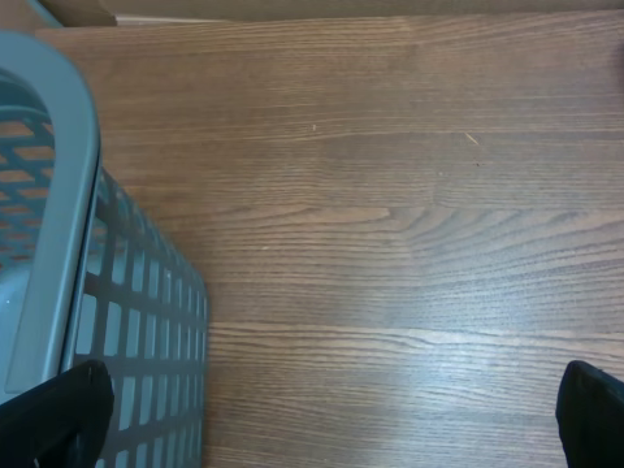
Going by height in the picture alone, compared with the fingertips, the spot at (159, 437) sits lower.
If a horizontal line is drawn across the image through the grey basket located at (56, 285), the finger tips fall below it.
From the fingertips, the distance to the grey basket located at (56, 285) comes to 11.1 centimeters.
